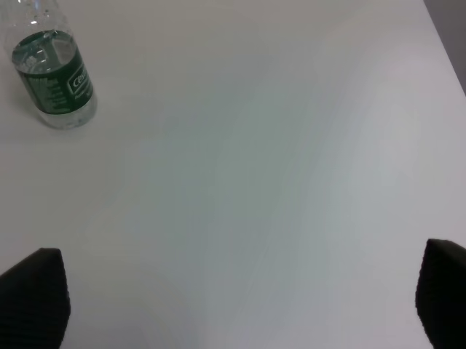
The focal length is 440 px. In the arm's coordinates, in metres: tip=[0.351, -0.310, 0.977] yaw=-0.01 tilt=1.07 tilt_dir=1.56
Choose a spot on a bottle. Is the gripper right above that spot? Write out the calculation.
Bottle: at (39, 43)
Where the gripper would land: below the picture
Gap right in the picture ≈ -0.164 m
Gap up in the picture ≈ 0.271 m
Picture right, in the arm's axes = (cos(yaw), sin(yaw)) = (cos(-0.01), sin(-0.01)) = (1.000, -0.010)
Picture up, in the arm's axes = (-sin(yaw), cos(yaw)) = (0.010, 1.000)
Move = gap right × picture right + gap up × picture up = -0.164 × (1.000, -0.010) + 0.271 × (0.010, 1.000) = (-0.161, 0.273) m
New position = tip + move = (0.351, -0.310) + (-0.161, 0.273) = (0.190, -0.037) m
Length of the move = √((-0.161)² + 0.273²) = 0.317 m
Lined up (within 0.02 m)? 0.317 ≥ 0.02, so no
